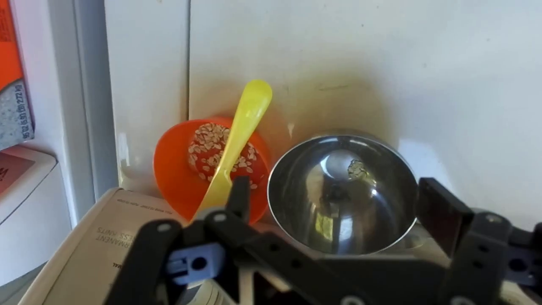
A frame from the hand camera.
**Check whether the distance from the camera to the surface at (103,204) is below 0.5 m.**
yes

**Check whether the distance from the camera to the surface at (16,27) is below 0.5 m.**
yes

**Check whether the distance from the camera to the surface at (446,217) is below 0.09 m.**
no

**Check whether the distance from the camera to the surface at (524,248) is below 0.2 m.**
yes

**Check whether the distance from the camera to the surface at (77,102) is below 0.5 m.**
yes

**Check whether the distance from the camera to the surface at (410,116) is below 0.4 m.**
yes

